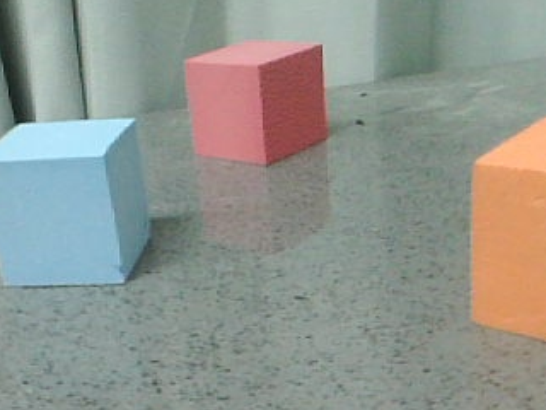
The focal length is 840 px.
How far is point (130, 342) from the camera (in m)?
0.334
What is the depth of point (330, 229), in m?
0.411
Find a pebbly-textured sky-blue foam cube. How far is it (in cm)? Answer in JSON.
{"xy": [62, 183], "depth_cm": 36.6}
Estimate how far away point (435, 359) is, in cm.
29.4
